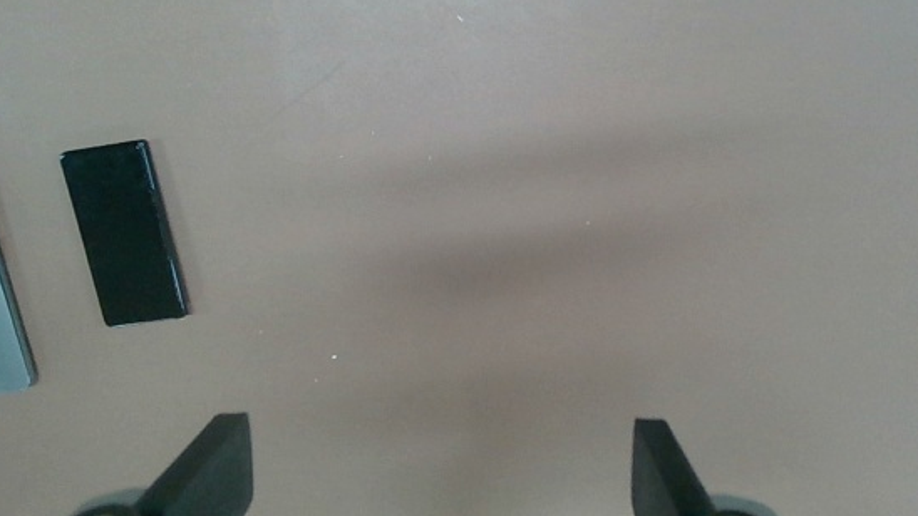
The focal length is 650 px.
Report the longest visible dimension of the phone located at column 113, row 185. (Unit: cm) 15.8 cm
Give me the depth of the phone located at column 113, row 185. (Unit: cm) 54.6 cm
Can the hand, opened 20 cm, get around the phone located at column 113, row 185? yes
